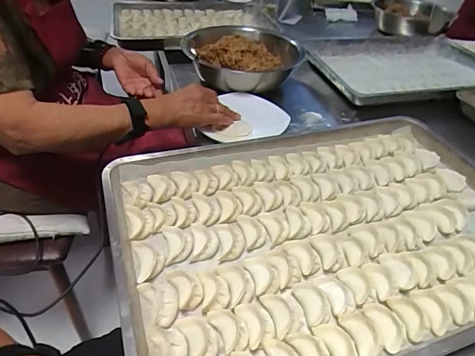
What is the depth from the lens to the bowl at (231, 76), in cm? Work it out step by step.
Edge pixels: (182, 50), (305, 56)
Real size across the view ~ 29.9 cm
Apparent size = sqrt((305 - 182)**2 + (56 - 50)**2) = 123 px
Focal length ~ 360 px
Distance = focal length * real size / apparent size = 360 * 29.9 / 123 = 87.5 cm
